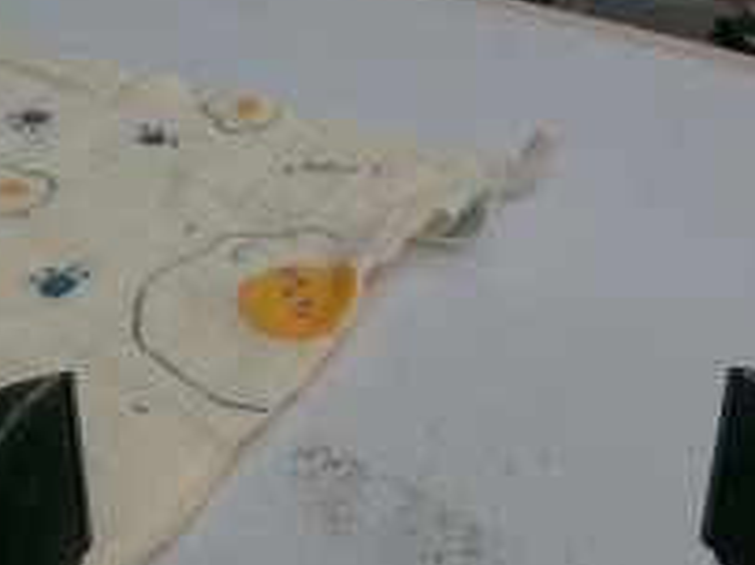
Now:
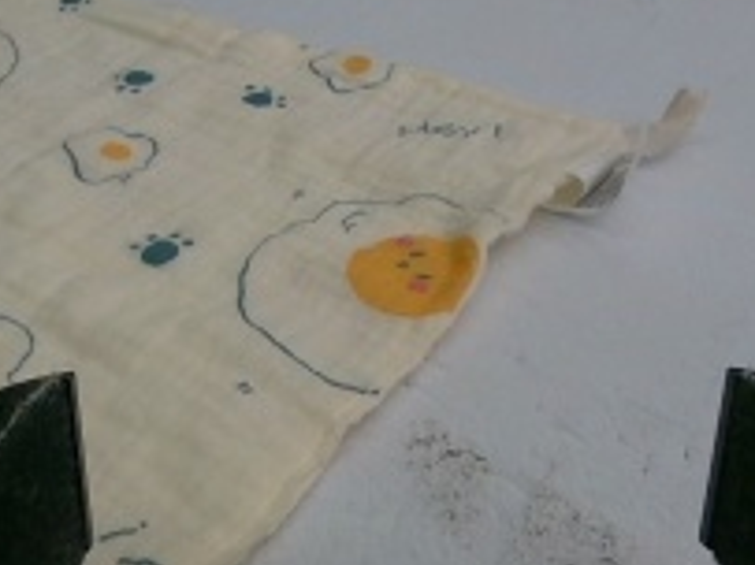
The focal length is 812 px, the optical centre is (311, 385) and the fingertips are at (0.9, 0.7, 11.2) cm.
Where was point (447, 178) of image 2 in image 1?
[328, 212]
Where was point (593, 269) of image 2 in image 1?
[460, 294]
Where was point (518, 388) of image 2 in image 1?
[393, 402]
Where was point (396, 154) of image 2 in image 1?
[281, 190]
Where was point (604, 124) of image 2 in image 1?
[470, 163]
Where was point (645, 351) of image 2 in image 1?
[506, 366]
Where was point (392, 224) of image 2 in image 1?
[278, 255]
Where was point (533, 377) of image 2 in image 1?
[407, 392]
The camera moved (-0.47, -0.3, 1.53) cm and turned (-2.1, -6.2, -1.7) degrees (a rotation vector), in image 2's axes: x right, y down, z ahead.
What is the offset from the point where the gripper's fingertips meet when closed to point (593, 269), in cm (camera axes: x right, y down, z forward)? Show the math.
In image 1: (460, 294)
Lens distortion: small
Corrected for the turn = (460, 294) rotated by (2.1, 6.2, 1.7) degrees = (557, 267)
Disparity in x = 557 − 593 = -36 px
Pixels from centre = 557 − 311 = 246 px
Depth = (focal length × move right − pixels from centre × move ahead) ÷ disparity = (812 × (-0.47) − 246 × 1.53) ÷ (-36) = (-381.64 − 376.38) ÷ (-36) = -758.02 ÷ (-36) = 21.1 cm
Right of the camera = (x − centre x) × depth ÷ focal length = (593 − 311) × 21.1 ÷ 812 = 7.3 cm
Down from the camera = (y − centre y) × depth ÷ focal length = (269 − 385) × 21.1 ÷ 812 = -3.0 cm
From the fingertips = (right, down, depth) − fingertips = (7.3, -3.0, 21.1) − (0.9, 0.7, 11.2) = (6.4, -3.7, 9.9) cm
Would the fingertips close on that exact spot? no
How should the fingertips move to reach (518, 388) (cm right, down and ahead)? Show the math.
In image 1: (393, 402)
Lens distortion: small
Corrected for the turn = (393, 402) rotated by (2.1, 6.2, 1.7) degrees = (483, 376)
Disparity in x = 483 − 518 = -35 px
Pixels from centre = 483 − 311 = 172 px
Depth = (focal length × move right − pixels from centre × move ahead) ÷ disparity = (812 × (-0.47) − 172 × 1.53) ÷ (-35) = (-381.64 − 263.16) ÷ (-35) = -644.8 ÷ (-35) = 18.4 cm
Right of the camera = (x − centre x) × depth ÷ focal length = (518 − 311) × 18.4 ÷ 812 = 4.7 cm
Down from the camera = (y − centre y) × depth ÷ focal length = (388 − 385) × 18.4 ÷ 812 = 0.1 cm
From the fingertips = (right, down, depth) − fingertips = (4.7, 0.1, 18.4) − (0.9, 0.7, 11.2) = (3.8, -0.6, 7.2) cm
Would the fingertips close on that exact spot? no
